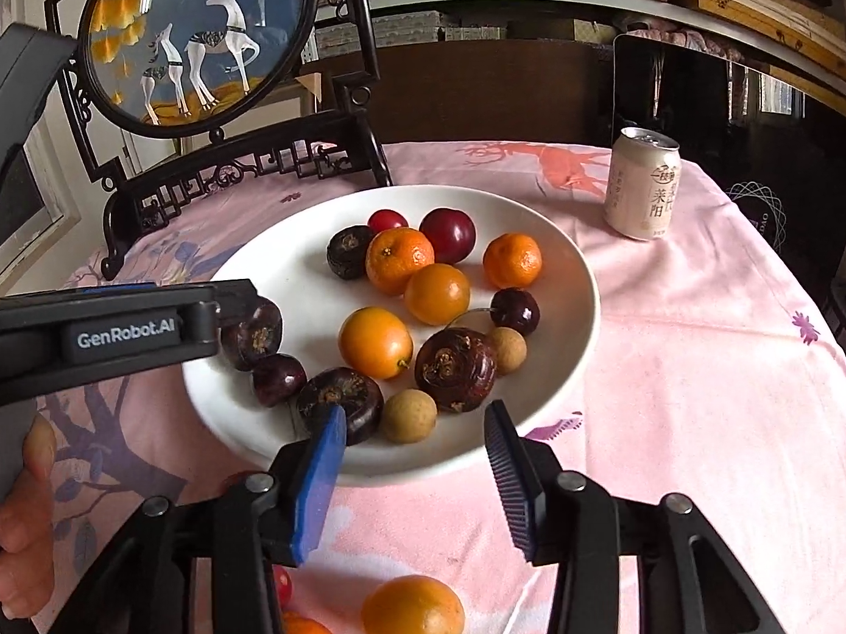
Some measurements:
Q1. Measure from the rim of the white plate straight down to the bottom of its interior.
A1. 3.0 centimetres

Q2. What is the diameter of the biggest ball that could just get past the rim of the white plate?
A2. 24.0 centimetres

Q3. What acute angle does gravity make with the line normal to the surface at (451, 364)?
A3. 33 degrees

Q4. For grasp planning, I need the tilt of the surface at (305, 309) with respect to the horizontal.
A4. 1 degree

